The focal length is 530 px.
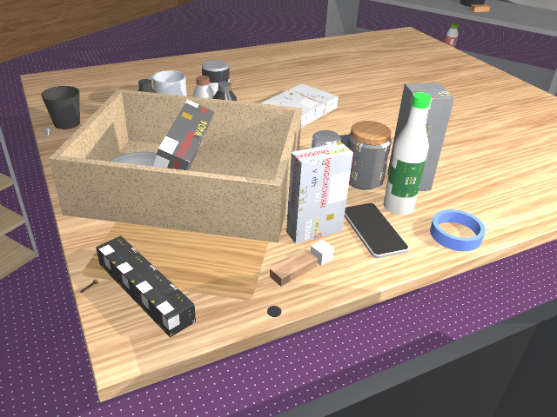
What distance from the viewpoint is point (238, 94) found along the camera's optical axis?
4.695ft

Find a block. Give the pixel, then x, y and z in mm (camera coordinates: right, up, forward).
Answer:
(293, 268), at (25, -96, 852)

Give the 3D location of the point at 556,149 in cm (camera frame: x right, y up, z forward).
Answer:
(65.7, 13.9, 124.9)

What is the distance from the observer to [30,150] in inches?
105.32

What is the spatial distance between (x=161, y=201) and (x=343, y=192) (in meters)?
0.315

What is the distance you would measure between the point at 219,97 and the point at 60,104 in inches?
14.02

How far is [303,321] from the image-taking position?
796mm

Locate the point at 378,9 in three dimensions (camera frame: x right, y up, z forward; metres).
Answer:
(0.951, 1.906, 5.044)

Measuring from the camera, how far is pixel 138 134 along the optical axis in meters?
1.181

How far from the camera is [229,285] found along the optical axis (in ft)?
2.751

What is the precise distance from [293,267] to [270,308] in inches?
3.43

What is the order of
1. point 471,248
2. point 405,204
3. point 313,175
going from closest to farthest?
point 313,175 → point 471,248 → point 405,204

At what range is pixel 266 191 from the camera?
0.869 meters

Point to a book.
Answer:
(306, 100)

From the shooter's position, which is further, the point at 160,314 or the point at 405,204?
the point at 405,204

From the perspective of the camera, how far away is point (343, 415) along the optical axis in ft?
1.710

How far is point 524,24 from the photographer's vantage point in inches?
70.50

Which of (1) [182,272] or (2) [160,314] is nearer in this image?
(2) [160,314]

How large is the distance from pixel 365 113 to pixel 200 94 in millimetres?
433
